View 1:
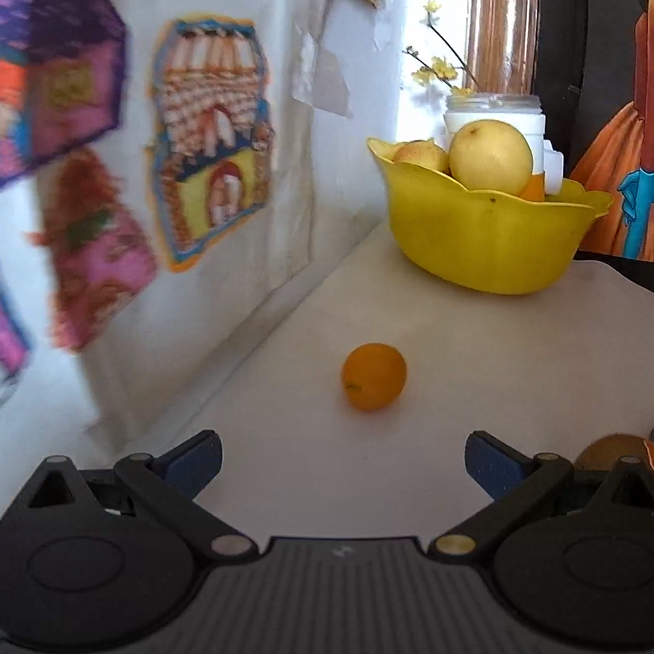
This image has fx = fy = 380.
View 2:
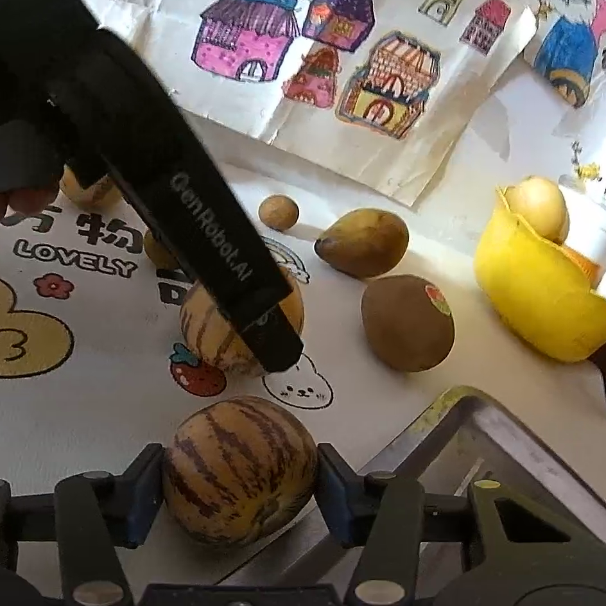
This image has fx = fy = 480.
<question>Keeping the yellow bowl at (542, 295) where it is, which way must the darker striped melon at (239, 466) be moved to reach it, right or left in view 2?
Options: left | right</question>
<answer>right</answer>
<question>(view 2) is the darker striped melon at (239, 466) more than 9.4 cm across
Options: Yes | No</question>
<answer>No</answer>
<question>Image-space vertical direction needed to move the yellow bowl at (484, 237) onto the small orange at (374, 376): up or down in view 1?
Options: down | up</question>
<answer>down</answer>
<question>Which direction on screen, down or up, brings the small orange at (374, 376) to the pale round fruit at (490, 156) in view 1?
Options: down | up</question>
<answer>up</answer>
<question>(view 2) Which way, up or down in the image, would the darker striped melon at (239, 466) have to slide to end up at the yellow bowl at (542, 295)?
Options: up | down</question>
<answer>up</answer>
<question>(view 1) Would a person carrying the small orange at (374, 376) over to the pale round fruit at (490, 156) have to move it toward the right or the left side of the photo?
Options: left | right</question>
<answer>right</answer>
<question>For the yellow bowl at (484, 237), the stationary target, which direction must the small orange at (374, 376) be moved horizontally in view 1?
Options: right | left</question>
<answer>right</answer>
